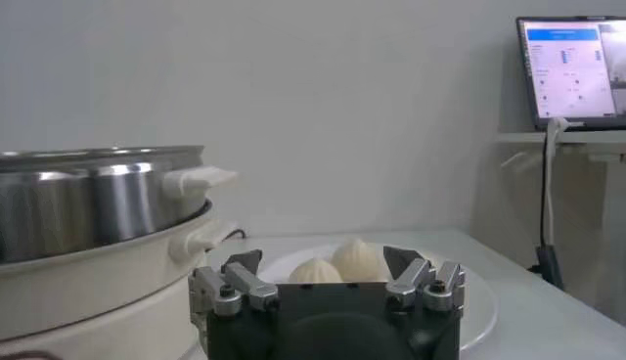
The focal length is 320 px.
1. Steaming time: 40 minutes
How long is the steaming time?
40 minutes
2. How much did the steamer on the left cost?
I can't tell its price from the photo.
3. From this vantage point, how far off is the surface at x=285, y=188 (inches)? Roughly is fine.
29
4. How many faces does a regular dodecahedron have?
Twelve faces
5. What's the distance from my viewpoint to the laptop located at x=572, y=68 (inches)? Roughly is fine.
28
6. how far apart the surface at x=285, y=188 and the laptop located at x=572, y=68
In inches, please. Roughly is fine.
27
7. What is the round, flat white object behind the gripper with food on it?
A plate
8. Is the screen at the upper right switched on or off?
The screen is switched on.
